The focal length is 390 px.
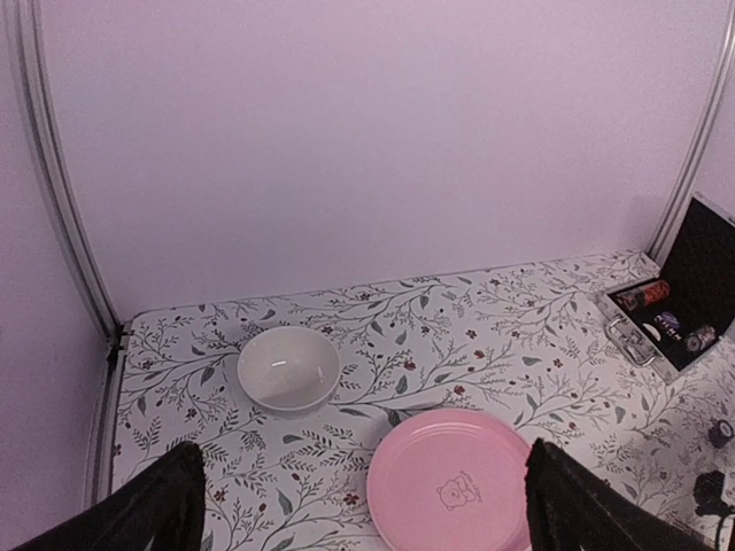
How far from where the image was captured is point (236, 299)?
57.8 centimetres

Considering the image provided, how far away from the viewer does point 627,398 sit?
18.50 inches

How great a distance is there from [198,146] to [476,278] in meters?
0.494

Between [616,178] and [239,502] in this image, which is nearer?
[239,502]

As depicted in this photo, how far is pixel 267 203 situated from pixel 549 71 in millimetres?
446

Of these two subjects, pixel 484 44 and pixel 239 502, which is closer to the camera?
pixel 239 502

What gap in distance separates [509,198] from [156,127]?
525 mm

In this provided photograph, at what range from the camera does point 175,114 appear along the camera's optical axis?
389 millimetres

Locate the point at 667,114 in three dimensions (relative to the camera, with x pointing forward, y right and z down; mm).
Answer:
(581, 612, -315)

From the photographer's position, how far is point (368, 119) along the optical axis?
1.523 ft

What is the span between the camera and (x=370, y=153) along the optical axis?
1.618ft

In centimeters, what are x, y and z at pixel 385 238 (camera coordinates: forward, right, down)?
(58.6, 3.2, -4.9)

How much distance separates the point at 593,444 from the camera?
16.27 inches

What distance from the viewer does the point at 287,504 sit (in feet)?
1.140

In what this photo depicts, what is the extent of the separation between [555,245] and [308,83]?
0.557m

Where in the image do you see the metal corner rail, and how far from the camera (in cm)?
(57, 184), 36.6 cm

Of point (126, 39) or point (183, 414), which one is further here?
point (183, 414)

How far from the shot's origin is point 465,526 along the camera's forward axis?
0.334 meters
